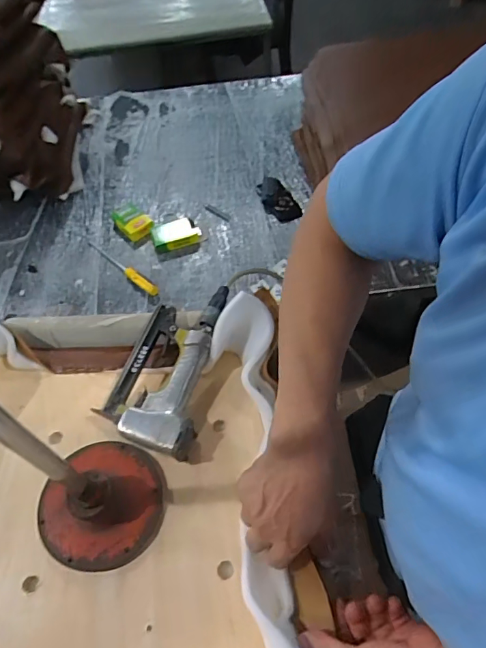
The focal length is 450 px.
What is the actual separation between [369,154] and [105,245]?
104.6 centimetres

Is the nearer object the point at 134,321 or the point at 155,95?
the point at 134,321

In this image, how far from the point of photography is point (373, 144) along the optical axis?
0.363 metres

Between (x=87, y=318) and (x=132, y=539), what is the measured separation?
323 millimetres

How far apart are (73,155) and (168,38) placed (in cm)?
112.7

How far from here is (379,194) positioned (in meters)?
0.346

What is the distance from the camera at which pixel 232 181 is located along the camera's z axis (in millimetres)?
1385

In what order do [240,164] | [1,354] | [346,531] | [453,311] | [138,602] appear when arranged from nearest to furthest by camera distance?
[453,311]
[138,602]
[346,531]
[1,354]
[240,164]

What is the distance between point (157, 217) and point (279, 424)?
1003mm

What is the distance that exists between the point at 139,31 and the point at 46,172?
4.166 ft

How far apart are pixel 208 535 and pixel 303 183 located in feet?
3.611

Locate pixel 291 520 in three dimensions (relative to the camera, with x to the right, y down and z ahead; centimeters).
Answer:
(4.7, 18.8, 43.0)

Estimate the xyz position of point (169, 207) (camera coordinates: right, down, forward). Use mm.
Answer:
(-218, -346, 1343)

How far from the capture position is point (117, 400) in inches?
23.61

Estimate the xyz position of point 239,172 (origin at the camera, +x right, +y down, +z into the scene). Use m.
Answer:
(-0.012, -0.468, 1.399)

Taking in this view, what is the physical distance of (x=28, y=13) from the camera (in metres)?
1.401

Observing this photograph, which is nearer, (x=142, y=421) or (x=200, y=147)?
(x=142, y=421)

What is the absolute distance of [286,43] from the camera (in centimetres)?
241.0

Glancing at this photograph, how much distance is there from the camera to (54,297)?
1.187 m

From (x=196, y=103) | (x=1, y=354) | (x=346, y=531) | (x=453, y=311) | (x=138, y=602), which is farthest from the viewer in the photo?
(x=196, y=103)

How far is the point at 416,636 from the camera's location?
40.1 centimetres

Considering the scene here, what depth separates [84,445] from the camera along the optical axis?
0.586 m
